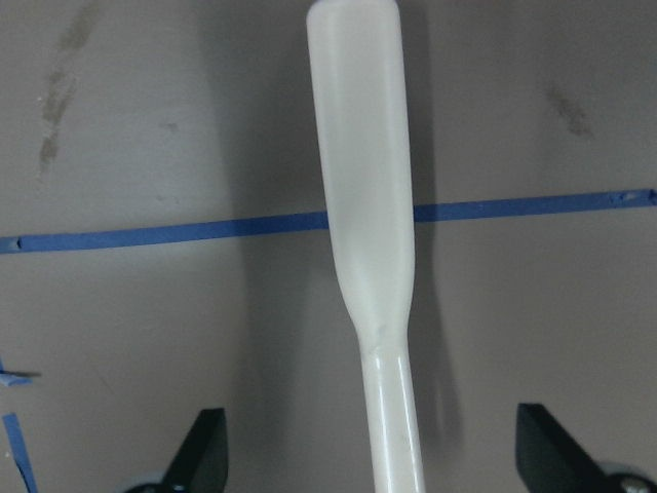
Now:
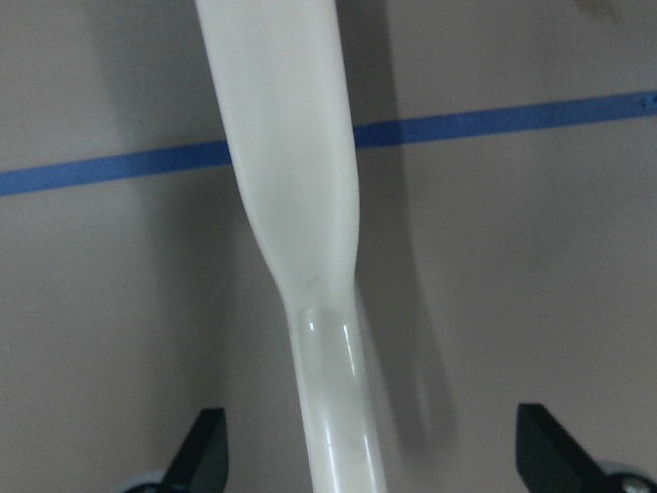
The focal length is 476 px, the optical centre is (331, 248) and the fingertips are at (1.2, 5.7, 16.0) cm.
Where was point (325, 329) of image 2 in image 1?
[387, 361]
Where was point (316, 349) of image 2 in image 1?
[380, 374]
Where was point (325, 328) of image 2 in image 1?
[387, 360]
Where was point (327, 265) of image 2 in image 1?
[392, 318]
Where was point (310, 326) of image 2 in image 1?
[377, 358]
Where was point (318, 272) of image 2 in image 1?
[385, 322]
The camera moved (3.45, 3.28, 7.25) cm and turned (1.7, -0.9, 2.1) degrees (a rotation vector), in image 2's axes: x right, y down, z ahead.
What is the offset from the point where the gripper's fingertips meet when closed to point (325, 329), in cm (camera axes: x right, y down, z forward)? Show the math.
Same point in image 1: (387, 361)
Lens distortion: small
With the camera's turn undone = (387, 361) rotated by (-1.7, 0.9, -2.1) degrees = (399, 374)
Shift in x = 399 − 325 = 74 px
Pixels from centre = 399 − 331 = 68 px
Depth = (focal length × move right − pixels from centre × move ahead) / shift = (476 × 3.45 − 68 × 7.25) / 74 = (1642.2 − 493) / 74 = 1149.2 / 74 = 15.5 cm
Right of the camera = (x − centre x) × depth / focal length = (325 − 331) × 15.5 / 476 = -0.2 cm
Down from the camera = (y − centre y) × depth / focal length = (329 − 248) × 15.5 / 476 = 2.6 cm
From the fingertips = (right, down, depth) − fingertips = (-0.2, 2.6, 15.5) − (1.2, 5.7, 16.0) = (-1.4, -3.1, -0.5) cm
Is that point where the fingertips would close? no
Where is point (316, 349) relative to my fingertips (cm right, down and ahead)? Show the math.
Same point in image 1: (380, 374)
Lens distortion: small
With the camera's turn undone = (380, 374) rotated by (-1.7, 0.9, -2.1) degrees = (393, 387)
Shift in x = 393 − 316 = 77 px
Pixels from centre = 393 − 331 = 62 px
Depth = (focal length × move right − pixels from centre × move ahead) / shift = (476 × 3.45 − 62 × 7.25) / 77 = (1642.2 − 449.5) / 77 = 1192.7 / 77 = 15.5 cm
Right of the camera = (x − centre x) × depth / focal length = (316 − 331) × 15.5 / 476 = -0.5 cm
Down from the camera = (y − centre y) × depth / focal length = (349 − 248) × 15.5 / 476 = 3.3 cm
From the fingertips = (right, down, depth) − fingertips = (-0.5, 3.3, 15.5) − (1.2, 5.7, 16.0) = (-1.7, -2.4, -0.5) cm
Is that point where the fingertips would close? no
